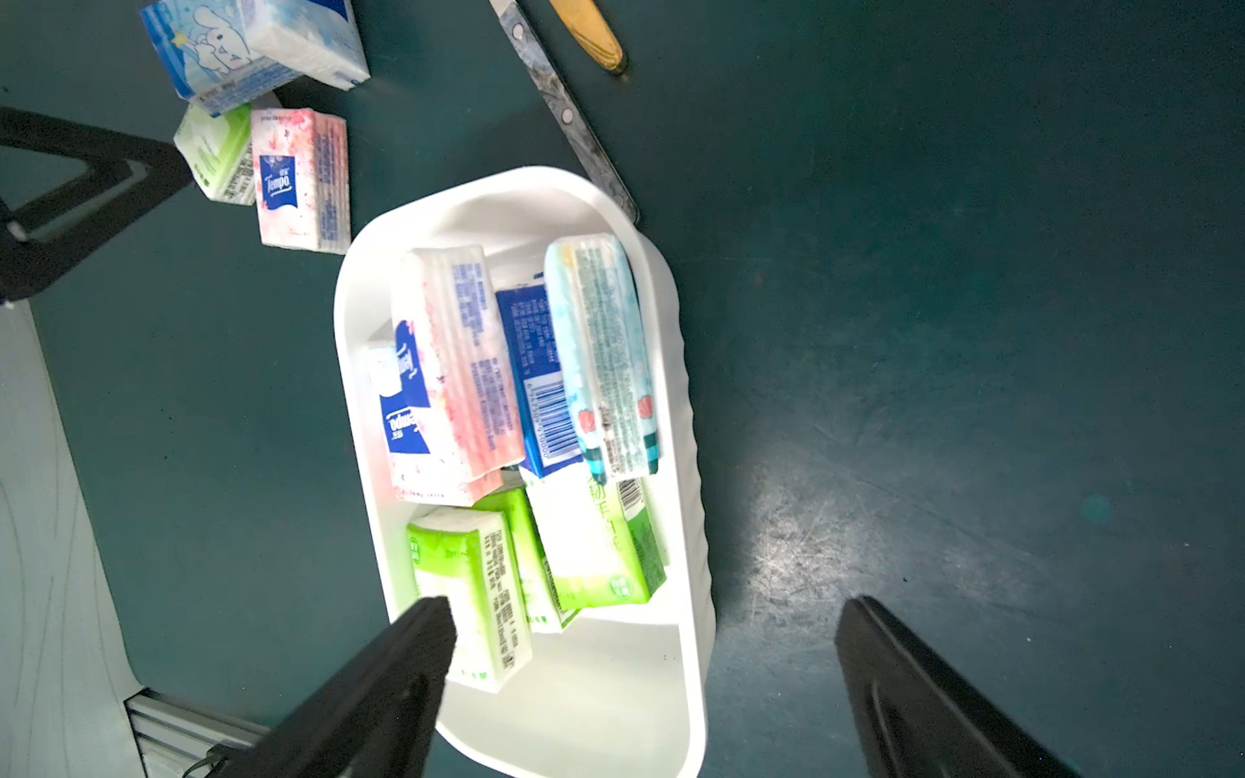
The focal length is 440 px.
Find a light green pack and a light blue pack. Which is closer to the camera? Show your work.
Light green pack: at (594, 525), depth ≈ 20.5 cm
Light blue pack: at (594, 306), depth ≈ 13.8 cm
Compare the depths: 13.8 < 20.5
Closer to the camera: light blue pack
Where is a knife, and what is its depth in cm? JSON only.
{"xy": [521, 34], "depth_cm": 21.2}
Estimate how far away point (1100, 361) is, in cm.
15.7
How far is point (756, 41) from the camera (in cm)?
18.7
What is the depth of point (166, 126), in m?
0.36
